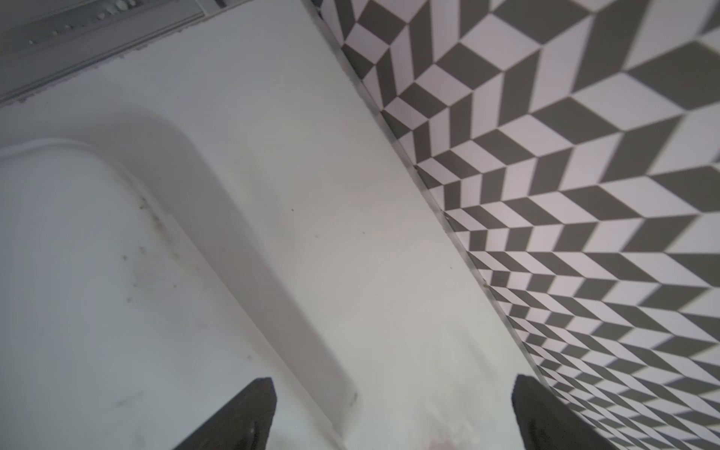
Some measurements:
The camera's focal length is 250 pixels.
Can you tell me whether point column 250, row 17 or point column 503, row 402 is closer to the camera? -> Point column 250, row 17 is closer to the camera.
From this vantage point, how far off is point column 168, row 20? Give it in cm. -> It's 15.9 cm away.
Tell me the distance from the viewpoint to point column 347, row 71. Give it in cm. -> Point column 347, row 71 sits about 24.3 cm away.
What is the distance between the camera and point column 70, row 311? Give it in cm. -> Maybe 11.2 cm.
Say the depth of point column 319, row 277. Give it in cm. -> About 20.0 cm.
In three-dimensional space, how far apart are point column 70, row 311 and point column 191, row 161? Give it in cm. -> About 8.8 cm apart.
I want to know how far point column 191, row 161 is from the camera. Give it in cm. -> The depth is 15.4 cm.
